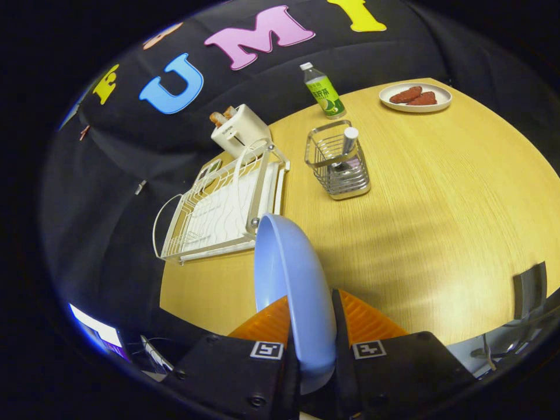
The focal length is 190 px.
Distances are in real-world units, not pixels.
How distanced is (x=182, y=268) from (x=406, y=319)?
0.57 m

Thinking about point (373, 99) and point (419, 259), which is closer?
point (419, 259)

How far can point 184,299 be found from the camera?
0.43 m

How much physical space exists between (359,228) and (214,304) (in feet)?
1.12

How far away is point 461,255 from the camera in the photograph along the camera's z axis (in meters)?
0.14

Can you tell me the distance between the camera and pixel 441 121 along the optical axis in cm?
24.4

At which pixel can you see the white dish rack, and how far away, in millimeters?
(222, 210), 485 millimeters

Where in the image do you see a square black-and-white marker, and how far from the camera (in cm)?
(266, 350), 6.0 cm

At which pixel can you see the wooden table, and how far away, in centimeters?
(438, 233), 17.2 centimeters

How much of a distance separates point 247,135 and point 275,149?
14.2 centimetres

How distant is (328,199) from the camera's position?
313mm

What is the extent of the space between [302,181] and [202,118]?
0.67 meters

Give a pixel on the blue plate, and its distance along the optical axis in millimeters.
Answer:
[292,291], 86 millimeters

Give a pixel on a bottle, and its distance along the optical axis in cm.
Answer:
(322, 90), 37.2 cm

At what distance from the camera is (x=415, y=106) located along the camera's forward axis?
10.47 inches

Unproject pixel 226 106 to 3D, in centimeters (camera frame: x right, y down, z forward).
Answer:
(-25.2, -48.8, 66.7)

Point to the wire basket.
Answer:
(339,160)

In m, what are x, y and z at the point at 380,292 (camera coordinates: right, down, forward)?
(0.114, 0.113, 0.183)

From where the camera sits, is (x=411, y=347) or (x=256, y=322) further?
(x=256, y=322)

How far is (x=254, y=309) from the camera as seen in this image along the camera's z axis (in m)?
0.28

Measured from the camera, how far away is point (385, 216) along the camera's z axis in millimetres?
232

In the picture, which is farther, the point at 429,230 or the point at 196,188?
the point at 196,188

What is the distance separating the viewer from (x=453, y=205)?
6.80 inches
